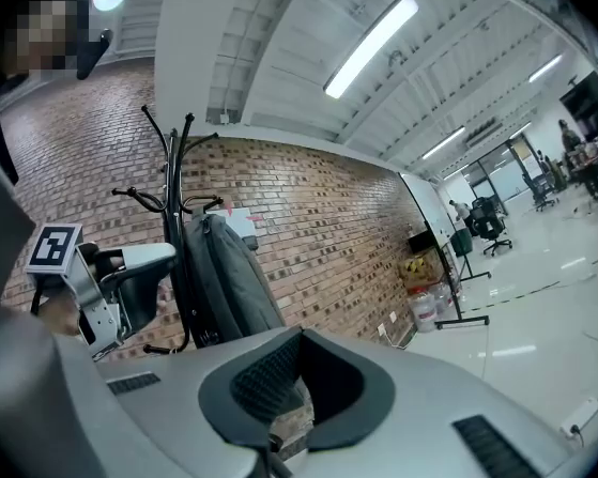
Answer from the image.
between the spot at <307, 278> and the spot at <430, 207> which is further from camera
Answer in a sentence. The spot at <430, 207> is further away.
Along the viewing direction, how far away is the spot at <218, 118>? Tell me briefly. Roughly 1.24 metres from the viewpoint.
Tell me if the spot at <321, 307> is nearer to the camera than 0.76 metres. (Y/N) N
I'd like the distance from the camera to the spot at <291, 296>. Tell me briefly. 0.99 metres, roughly.
